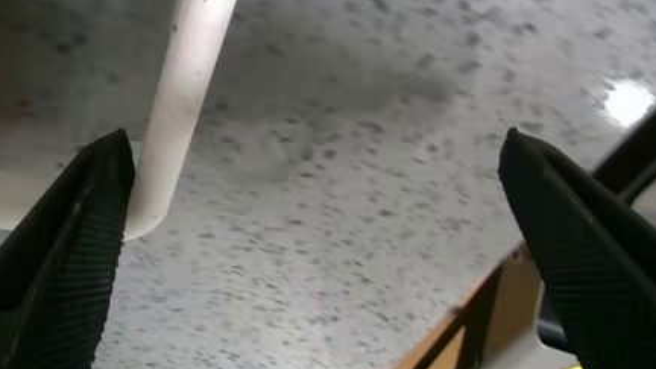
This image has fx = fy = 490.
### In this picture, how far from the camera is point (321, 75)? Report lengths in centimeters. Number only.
13.6

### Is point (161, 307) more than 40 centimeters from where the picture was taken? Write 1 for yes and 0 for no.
0

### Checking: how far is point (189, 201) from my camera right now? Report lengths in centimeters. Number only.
15.7

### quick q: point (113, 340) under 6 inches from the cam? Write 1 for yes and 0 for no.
0

